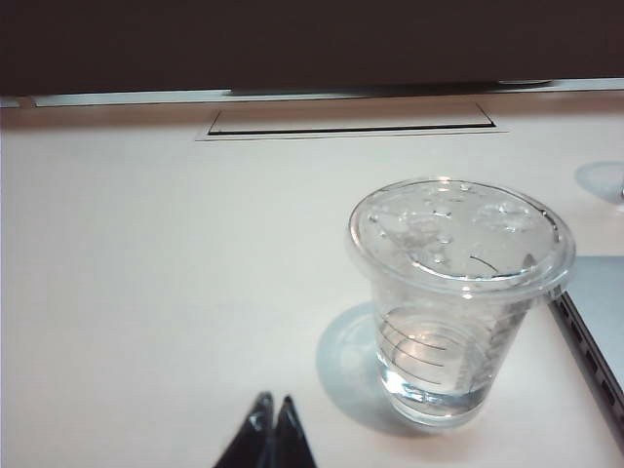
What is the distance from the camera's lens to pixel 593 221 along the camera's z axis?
1.280 ft

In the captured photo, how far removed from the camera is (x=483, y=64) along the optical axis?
65.6cm

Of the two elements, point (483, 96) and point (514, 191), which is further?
point (483, 96)

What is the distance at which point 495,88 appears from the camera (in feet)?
2.288

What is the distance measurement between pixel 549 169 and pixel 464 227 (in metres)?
0.340

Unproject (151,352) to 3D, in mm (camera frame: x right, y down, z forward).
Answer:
(-108, 75, 285)

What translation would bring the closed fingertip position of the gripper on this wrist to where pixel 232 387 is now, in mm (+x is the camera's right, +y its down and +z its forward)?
(-42, 52, 165)

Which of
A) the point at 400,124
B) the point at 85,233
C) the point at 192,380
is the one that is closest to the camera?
the point at 192,380

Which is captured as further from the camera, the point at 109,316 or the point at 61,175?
the point at 61,175

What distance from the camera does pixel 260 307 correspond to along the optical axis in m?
0.316

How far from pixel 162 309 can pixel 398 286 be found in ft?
0.667

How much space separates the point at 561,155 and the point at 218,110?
1.552ft

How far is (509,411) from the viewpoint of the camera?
0.241 m

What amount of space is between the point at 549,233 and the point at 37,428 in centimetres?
27.9

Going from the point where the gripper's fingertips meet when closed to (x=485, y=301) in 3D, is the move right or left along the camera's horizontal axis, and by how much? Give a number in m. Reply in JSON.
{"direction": "right", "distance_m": 0.071}

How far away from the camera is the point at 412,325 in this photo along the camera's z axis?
0.644ft

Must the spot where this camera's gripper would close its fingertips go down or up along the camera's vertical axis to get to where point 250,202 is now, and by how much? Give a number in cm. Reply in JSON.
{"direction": "up", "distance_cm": 7.1}

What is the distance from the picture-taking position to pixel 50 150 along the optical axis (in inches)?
22.33

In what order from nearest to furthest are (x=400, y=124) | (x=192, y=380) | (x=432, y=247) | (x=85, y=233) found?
(x=432, y=247) < (x=192, y=380) < (x=85, y=233) < (x=400, y=124)

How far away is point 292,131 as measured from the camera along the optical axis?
23.54 inches

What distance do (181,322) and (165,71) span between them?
50.4 cm

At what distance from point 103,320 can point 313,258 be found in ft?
0.523

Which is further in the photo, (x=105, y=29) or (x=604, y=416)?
(x=105, y=29)

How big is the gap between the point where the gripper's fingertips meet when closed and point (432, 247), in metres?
0.112

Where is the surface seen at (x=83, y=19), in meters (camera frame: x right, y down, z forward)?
(-0.341, -0.310, 0.638)

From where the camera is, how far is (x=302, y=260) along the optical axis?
0.359 m

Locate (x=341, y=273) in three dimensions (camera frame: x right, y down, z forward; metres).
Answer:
(0.017, 0.030, 0.344)
